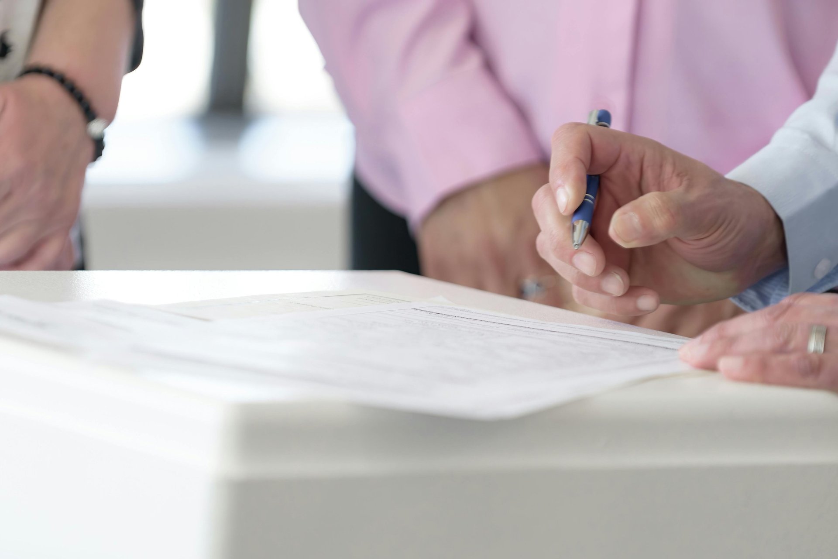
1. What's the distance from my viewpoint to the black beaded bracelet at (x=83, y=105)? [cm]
It's roughly 90.2 centimetres from the lens.
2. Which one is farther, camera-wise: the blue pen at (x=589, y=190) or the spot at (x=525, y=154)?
The spot at (x=525, y=154) lies farther out.
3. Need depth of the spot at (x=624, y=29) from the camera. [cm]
Approximately 101.4 centimetres.
